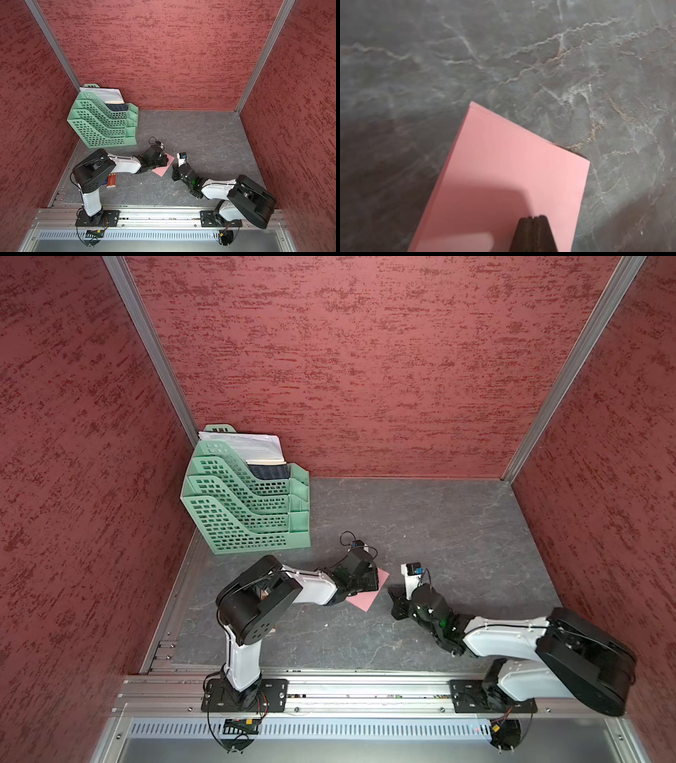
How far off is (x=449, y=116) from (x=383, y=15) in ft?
0.14

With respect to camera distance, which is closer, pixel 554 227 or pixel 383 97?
pixel 383 97

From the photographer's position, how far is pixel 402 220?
0.08 m

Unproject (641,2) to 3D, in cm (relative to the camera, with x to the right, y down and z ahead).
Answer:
(10.6, -9.1, 15.4)

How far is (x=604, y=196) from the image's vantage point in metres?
0.13

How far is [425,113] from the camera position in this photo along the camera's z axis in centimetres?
8.7

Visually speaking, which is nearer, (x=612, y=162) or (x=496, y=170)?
(x=496, y=170)

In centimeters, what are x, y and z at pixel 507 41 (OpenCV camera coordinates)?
(0.0, -3.8, 10.3)

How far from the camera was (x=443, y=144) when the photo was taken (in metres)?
0.09

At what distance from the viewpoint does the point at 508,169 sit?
0.330 ft

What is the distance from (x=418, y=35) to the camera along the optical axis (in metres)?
0.09

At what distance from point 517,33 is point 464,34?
0.03 m

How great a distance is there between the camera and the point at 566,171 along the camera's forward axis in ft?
0.38

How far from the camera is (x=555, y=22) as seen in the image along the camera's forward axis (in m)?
0.12

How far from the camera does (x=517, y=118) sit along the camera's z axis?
0.10m

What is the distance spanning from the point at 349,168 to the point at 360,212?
0.01 meters

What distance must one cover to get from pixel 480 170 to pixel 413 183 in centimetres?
2.5

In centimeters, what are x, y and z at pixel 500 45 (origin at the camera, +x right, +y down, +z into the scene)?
(-0.3, -3.6, 10.1)

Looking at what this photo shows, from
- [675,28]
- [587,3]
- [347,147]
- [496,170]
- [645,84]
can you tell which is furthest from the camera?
[675,28]

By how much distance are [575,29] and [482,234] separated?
0.11 metres

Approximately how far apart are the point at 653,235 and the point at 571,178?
0.09m

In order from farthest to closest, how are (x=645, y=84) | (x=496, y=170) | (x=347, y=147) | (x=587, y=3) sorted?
(x=645, y=84), (x=587, y=3), (x=496, y=170), (x=347, y=147)

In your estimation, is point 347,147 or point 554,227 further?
point 554,227
